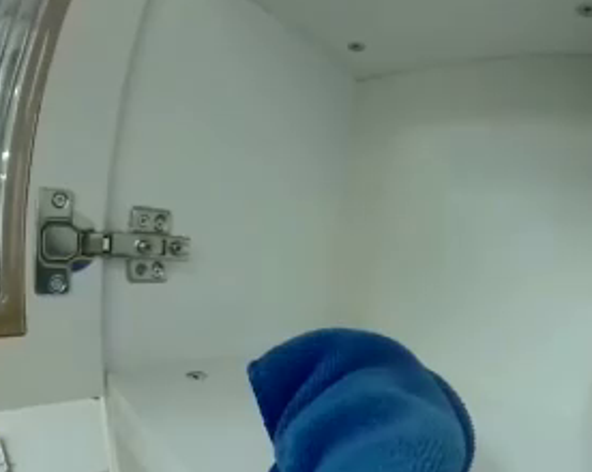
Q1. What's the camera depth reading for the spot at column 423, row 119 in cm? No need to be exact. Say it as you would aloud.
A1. thirty-two centimetres

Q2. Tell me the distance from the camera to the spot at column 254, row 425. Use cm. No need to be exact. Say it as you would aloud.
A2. fifteen centimetres

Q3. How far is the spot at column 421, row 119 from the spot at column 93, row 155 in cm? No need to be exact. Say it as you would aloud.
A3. twenty-eight centimetres

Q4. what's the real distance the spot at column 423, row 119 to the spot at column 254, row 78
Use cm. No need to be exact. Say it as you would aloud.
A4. sixteen centimetres

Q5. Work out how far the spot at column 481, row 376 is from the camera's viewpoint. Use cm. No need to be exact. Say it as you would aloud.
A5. twenty-four centimetres

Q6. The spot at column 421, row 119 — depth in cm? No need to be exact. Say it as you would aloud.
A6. thirty-two centimetres

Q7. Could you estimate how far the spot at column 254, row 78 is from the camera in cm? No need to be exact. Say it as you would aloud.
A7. twenty-seven centimetres

